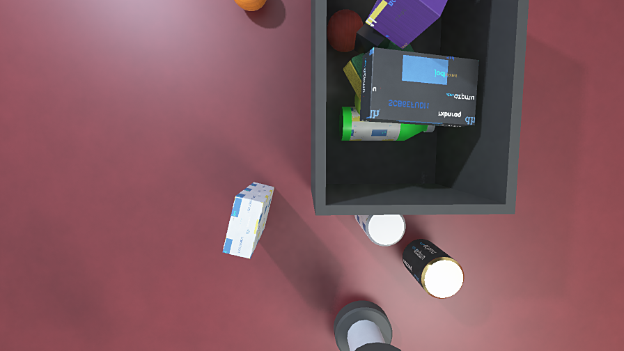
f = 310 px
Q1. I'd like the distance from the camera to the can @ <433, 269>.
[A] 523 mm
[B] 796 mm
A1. A

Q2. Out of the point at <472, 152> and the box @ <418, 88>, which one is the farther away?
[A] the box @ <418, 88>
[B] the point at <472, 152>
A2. B

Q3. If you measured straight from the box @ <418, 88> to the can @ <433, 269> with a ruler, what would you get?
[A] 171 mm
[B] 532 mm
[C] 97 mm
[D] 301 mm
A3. D

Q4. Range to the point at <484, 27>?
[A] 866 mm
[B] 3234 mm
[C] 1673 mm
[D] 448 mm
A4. D

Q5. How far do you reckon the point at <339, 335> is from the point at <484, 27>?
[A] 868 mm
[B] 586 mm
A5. B

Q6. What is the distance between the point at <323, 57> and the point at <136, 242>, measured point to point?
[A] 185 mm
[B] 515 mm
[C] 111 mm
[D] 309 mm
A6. B

